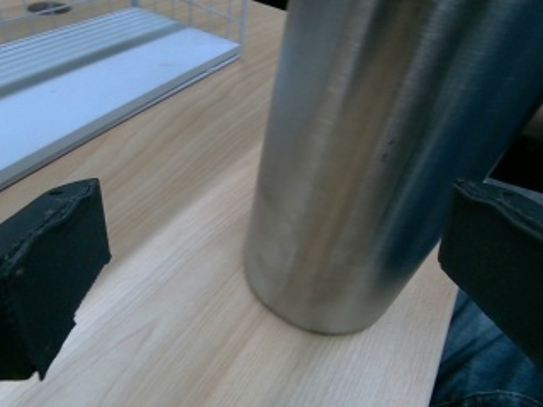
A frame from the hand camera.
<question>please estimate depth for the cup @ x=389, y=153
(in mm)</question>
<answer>119</answer>
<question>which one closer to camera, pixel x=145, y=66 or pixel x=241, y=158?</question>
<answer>pixel x=241, y=158</answer>
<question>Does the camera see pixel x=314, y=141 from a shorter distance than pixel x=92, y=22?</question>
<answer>Yes.</answer>
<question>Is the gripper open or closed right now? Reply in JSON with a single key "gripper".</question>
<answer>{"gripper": "open"}</answer>
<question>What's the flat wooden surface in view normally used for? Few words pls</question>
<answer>Working at or putting things on</answer>
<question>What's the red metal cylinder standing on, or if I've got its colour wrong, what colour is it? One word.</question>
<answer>Silver</answer>
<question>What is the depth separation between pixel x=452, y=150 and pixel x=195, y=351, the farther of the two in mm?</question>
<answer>53</answer>
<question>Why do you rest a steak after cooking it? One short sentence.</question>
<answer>Resting helps the meat keep its juices when you cut it.</answer>
